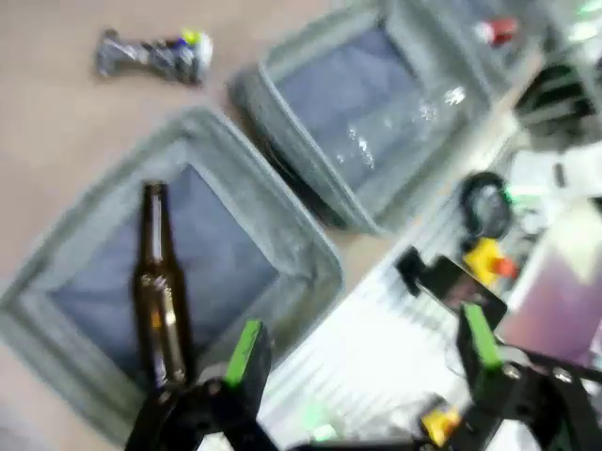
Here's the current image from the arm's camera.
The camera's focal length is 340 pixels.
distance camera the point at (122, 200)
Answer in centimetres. The depth is 31.0 cm.
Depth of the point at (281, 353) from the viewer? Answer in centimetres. Depth: 30.5 cm.
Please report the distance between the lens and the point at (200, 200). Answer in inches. The depth is 13.7 in.
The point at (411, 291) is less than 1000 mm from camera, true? yes
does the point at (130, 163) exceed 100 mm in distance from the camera yes
